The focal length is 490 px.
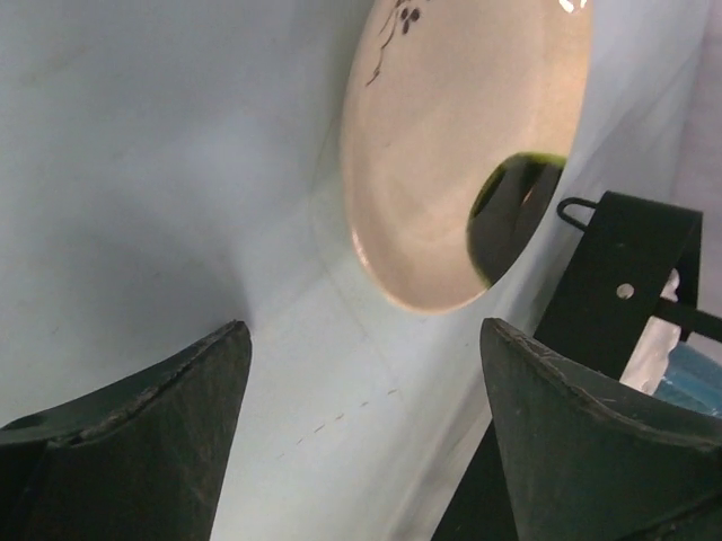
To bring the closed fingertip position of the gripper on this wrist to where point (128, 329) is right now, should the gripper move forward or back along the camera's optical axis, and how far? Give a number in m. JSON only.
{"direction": "back", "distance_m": 0.024}

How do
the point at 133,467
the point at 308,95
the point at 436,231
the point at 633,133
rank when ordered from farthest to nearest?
the point at 633,133 → the point at 436,231 → the point at 308,95 → the point at 133,467

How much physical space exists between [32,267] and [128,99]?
0.042 m

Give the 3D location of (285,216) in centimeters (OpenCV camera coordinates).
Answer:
(-2.3, -1.6, 14.9)

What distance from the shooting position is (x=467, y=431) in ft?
1.050

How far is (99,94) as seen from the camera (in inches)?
4.02

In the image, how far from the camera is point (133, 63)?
0.343ft

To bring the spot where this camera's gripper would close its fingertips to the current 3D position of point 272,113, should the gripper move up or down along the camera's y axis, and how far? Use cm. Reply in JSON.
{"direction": "up", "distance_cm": 6.1}

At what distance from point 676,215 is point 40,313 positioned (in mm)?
288

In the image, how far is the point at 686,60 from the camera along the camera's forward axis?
0.380 meters

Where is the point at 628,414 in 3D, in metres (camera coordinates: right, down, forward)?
(0.043, 0.023, 0.076)

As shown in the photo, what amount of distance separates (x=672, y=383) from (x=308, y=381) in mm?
323

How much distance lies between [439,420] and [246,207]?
0.644 feet

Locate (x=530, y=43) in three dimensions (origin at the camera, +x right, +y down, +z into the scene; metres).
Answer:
(0.073, -0.098, 0.208)

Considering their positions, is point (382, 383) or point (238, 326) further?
point (382, 383)

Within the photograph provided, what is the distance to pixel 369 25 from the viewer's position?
0.139 meters

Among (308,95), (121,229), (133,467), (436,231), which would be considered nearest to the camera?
(133,467)

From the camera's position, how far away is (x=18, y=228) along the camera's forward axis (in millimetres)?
100

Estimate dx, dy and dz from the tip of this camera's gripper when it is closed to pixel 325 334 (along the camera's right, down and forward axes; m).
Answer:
(-0.012, 0.006, 0.033)

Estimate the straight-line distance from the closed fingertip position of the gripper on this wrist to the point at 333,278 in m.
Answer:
0.031

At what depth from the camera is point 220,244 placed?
0.136 m

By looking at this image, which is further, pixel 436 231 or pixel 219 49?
pixel 436 231

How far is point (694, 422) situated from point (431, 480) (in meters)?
0.260

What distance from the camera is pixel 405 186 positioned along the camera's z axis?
184mm

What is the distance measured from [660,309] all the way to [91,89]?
27.1cm

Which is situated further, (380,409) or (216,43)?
(380,409)

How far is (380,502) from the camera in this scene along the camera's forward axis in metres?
0.265
